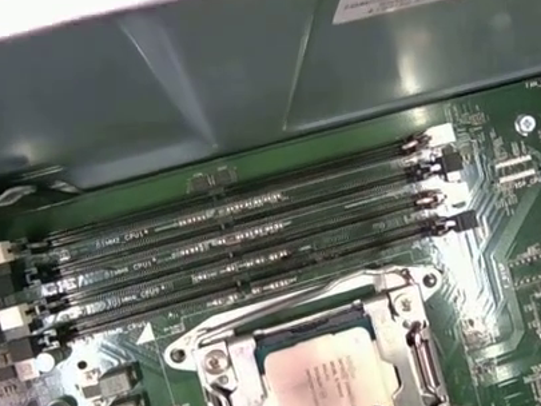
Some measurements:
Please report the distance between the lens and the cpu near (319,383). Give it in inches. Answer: 7
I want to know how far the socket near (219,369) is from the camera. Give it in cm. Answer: 18
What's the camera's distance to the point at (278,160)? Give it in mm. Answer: 191
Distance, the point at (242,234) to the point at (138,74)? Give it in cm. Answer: 10
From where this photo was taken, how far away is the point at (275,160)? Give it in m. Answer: 0.19
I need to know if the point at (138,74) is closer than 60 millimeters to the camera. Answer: no
